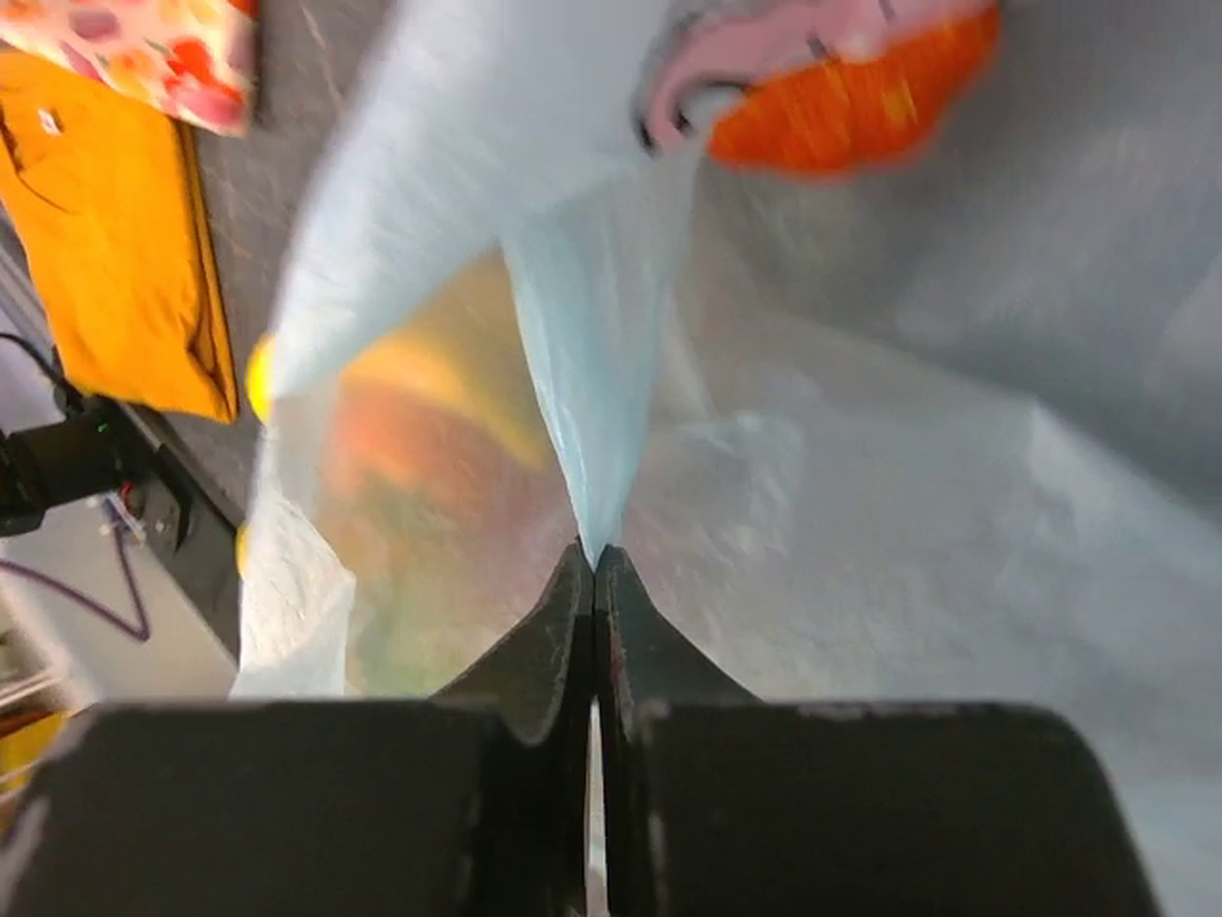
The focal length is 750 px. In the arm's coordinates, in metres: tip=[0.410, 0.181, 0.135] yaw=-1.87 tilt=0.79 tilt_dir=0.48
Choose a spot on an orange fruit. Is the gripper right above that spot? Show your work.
Orange fruit: pixel (841, 106)
Where the gripper would land: (824, 418)
Offset right in the image ≈ 0.011 m
Offset up in the image ≈ 0.091 m
Image right, in the arm's axes = (cos(yaw), sin(yaw)) = (cos(-1.87), sin(-1.87)) = (-0.295, -0.956)
Image up, in the arm's axes = (-sin(yaw), cos(yaw)) = (0.956, -0.295)
Move = offset right · image right + offset up · image up = 0.011 · (-0.295, -0.956) + 0.091 · (0.956, -0.295) = (0.084, -0.037) m
New position = tip + move = (0.410, 0.181) + (0.084, -0.037) = (0.494, 0.144) m
Distance to move = √(0.084² + (-0.037)²) = 0.092 m
Lined up (within 0.02 m)? 0.092 ≥ 0.02, so no
